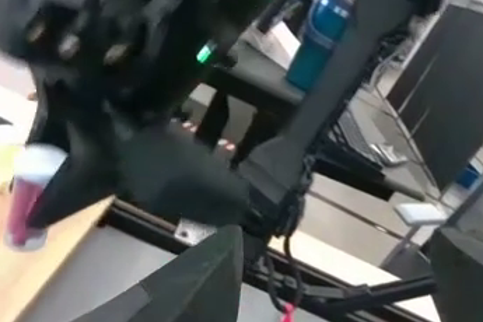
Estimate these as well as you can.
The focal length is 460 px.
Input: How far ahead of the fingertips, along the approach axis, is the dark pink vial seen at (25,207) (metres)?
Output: 0.130 m
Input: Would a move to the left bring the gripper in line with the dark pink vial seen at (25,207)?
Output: yep
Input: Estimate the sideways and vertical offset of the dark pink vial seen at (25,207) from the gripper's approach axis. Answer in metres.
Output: left 0.162 m / down 0.052 m
